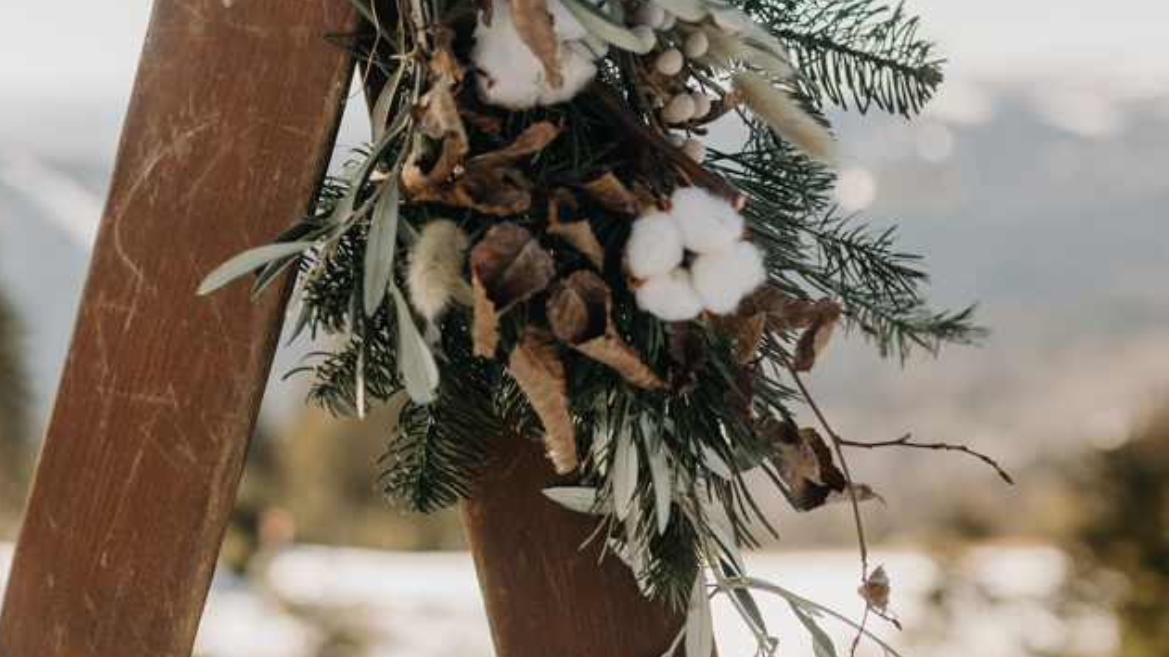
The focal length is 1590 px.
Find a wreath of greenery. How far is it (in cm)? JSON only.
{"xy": [618, 205], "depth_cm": 64.5}
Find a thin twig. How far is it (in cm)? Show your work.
Pixel: (921, 448)
Opposite edges: (835, 437), (1014, 479)
Span in pixels = √((1014 − 835)² + (479 − 437)²) = 184 px
True span ≈ 8.0 cm
Distance from the camera = focal length × true span / span in pixels = 1590 × 8.0 / 184 = 69.1 cm
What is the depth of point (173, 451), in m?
0.72
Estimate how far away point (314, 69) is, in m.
0.69
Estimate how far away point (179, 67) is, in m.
0.71
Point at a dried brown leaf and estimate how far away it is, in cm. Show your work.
Pixel: (546, 394)
Opposite edges: (529, 327), (568, 472)
Span in pixels = √((568 − 529)² + (472 − 327)²) = 150 px
True span ≈ 5.8 cm
Distance from the camera = focal length × true span / span in pixels = 1590 × 5.8 / 150 = 61.5 cm
